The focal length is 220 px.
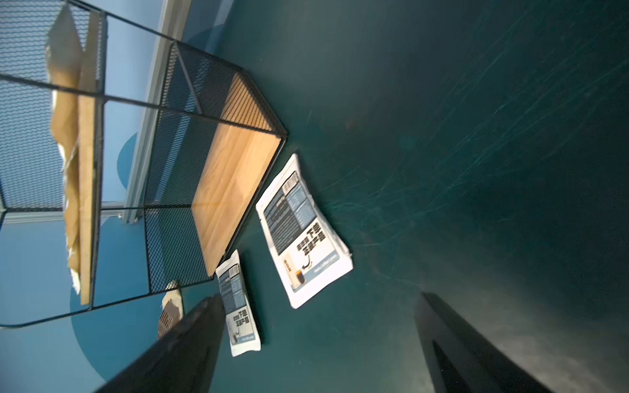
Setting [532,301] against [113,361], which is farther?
[113,361]

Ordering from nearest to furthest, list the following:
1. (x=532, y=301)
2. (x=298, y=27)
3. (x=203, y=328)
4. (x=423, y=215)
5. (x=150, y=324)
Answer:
(x=203, y=328)
(x=532, y=301)
(x=423, y=215)
(x=298, y=27)
(x=150, y=324)

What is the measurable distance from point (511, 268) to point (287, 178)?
0.631ft

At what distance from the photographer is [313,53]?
234 millimetres

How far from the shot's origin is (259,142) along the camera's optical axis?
0.905 feet

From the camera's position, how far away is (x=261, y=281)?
289 mm

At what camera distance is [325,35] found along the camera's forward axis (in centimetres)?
22.3

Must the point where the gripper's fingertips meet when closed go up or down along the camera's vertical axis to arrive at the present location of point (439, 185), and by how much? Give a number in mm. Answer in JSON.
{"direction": "up", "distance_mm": 53}

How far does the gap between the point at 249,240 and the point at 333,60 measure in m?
0.237

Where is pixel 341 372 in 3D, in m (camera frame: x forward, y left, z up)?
(0.197, -0.025, -0.153)

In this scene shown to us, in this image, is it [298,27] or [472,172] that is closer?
[472,172]

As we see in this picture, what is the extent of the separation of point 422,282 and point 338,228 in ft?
0.257

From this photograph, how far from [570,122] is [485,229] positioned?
6.2 centimetres

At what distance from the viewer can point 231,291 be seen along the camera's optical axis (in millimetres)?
328

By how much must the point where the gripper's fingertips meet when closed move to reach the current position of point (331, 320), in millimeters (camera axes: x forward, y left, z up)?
(112, -12, -64)

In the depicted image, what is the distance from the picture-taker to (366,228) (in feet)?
0.603

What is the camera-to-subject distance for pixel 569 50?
0.109m

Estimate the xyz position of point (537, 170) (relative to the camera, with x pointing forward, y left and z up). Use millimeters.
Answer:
(115, -117, 9)

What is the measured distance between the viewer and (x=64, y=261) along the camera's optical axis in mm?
611

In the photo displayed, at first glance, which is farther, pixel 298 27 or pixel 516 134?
pixel 298 27

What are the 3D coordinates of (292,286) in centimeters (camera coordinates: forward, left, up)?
(23.7, 2.3, -9.8)

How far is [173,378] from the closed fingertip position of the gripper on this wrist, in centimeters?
5.5

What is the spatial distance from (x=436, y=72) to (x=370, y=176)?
0.080m

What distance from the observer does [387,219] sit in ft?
0.563

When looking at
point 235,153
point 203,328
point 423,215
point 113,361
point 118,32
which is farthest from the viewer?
point 113,361

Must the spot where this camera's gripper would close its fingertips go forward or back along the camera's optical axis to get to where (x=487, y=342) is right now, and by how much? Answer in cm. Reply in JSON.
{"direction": "back", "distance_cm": 2.7}

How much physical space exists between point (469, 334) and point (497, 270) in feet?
0.251
